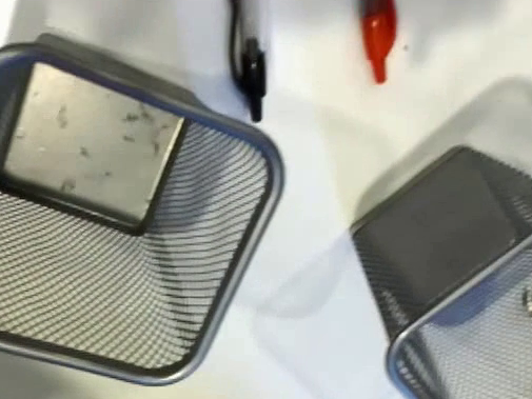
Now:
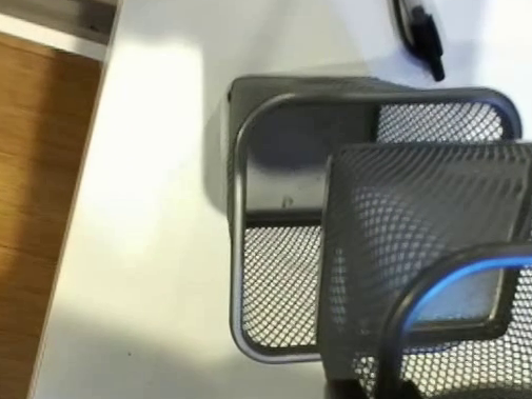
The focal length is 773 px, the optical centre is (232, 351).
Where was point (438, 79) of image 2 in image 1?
[255, 118]
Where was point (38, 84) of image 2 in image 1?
out of view
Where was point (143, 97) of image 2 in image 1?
out of view
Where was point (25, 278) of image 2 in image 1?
out of view
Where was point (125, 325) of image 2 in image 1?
out of view
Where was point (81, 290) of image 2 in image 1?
out of view
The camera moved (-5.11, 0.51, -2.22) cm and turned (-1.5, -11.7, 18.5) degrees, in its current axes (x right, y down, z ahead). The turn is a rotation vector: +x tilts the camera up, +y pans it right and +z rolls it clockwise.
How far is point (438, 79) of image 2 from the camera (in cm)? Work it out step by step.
Match in image 1: (255, 118)
Lens distortion: small
With the camera's turn undone = (255, 118) rotated by (1.5, 11.7, -18.5) degrees = (333, 71)
Shift in x = 333 - 438 = -105 px
Pixels from centre = 333 - 232 = 101 px
Depth = (focal length * move right - pixels from centre * move ahead) / shift = (773 * (-5.11) - 101 * (-2.22)) / (-105) = (-3950.03 - (-224.22)) / (-105) = -3725.81 / (-105) = 35.5 cm
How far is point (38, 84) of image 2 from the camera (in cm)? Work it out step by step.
Match in image 1: out of view, so can't triangulate
Depth by eye: about 101.4 cm
